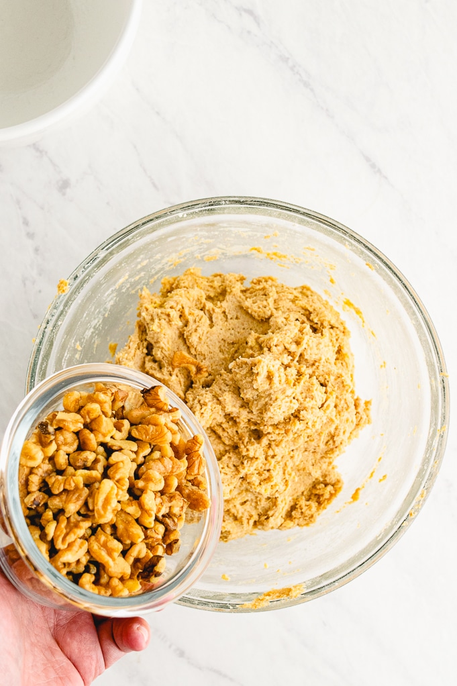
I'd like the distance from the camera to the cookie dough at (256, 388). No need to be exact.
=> 20 in
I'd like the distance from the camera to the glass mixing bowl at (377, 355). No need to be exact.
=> 22 in
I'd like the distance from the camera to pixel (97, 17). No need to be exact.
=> 22 in
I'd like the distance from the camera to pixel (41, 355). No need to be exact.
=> 20 in
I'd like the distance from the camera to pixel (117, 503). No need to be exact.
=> 17 in
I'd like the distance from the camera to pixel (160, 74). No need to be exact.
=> 22 in
